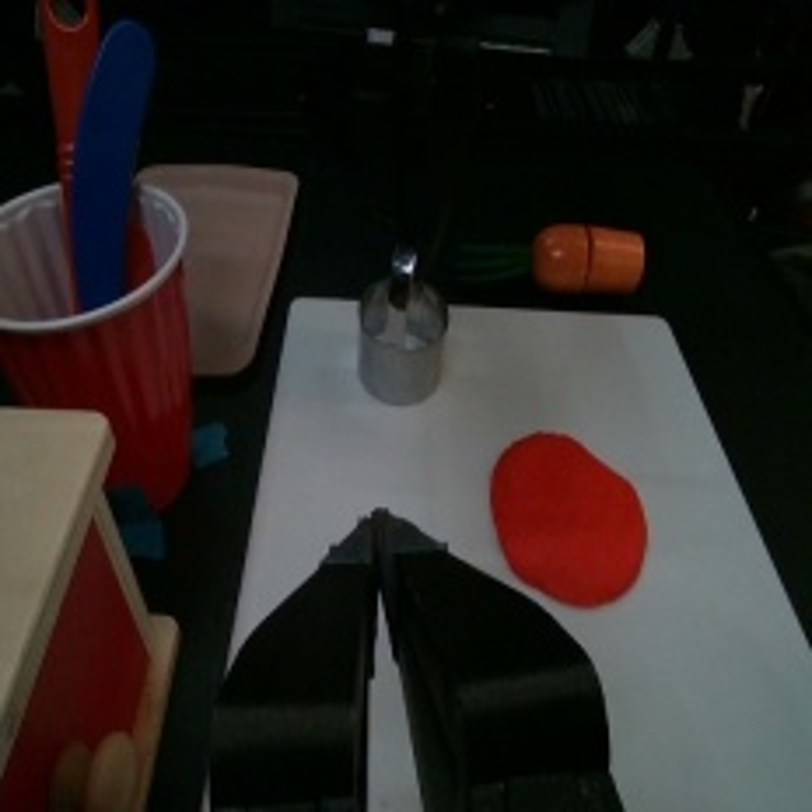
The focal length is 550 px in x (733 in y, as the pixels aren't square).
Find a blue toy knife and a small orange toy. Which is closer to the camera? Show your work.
Blue toy knife: pixel (113, 159), depth ≈ 24.5 cm
Small orange toy: pixel (589, 257), depth ≈ 38.1 cm
Depths: 24.5 < 38.1
Closer to the camera: blue toy knife
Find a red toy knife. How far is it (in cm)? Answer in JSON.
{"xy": [64, 75], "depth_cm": 24.7}
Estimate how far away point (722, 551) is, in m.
0.280
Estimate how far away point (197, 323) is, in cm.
37.9
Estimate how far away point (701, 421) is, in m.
0.331
